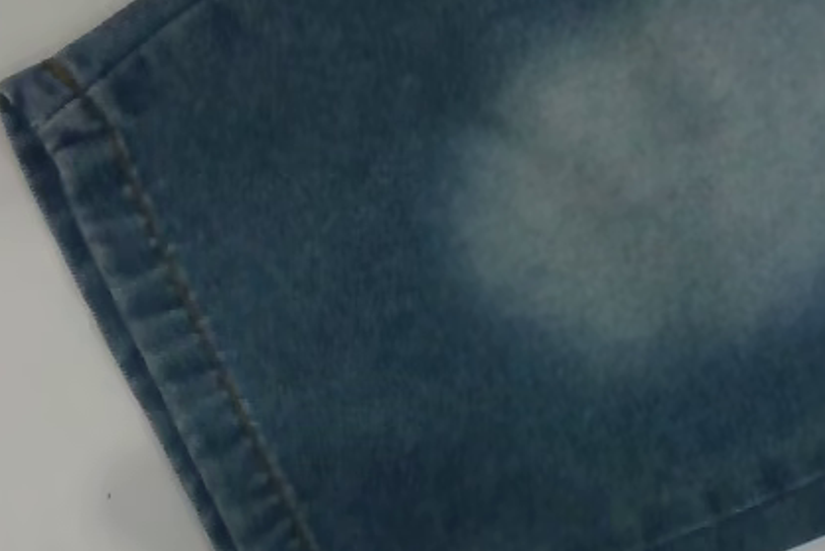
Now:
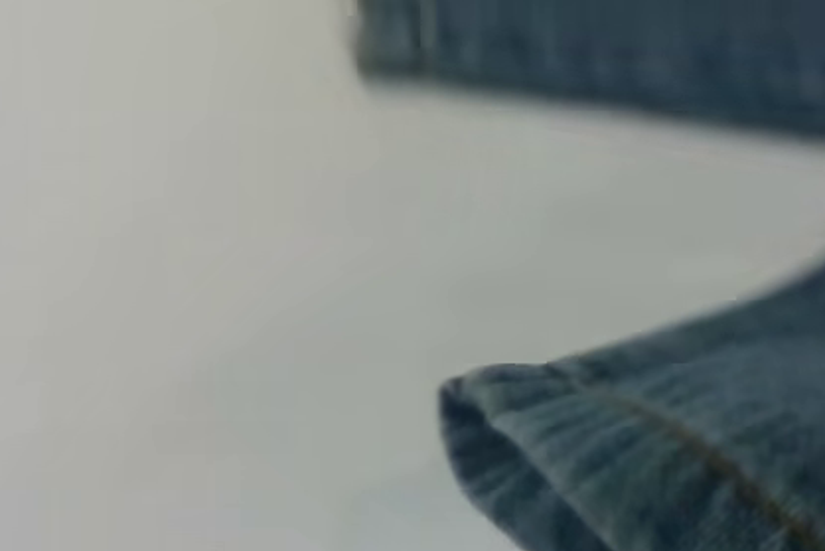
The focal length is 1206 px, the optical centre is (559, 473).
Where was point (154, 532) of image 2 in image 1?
out of view
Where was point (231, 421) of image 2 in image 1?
out of view
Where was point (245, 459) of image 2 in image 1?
out of view
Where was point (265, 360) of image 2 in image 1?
out of view
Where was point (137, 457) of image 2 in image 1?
out of view
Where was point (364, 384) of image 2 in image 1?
out of view
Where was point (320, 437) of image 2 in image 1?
out of view
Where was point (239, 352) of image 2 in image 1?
out of view
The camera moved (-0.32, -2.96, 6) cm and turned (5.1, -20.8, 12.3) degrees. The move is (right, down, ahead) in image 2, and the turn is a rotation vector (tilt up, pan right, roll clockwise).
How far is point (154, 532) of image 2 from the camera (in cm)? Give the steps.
In image 1: out of view, so can't triangulate
Estimated depth ≈ 28.6 cm
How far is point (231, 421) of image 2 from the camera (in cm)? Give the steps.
In image 1: out of view, so can't triangulate
Estimated depth ≈ 28.4 cm
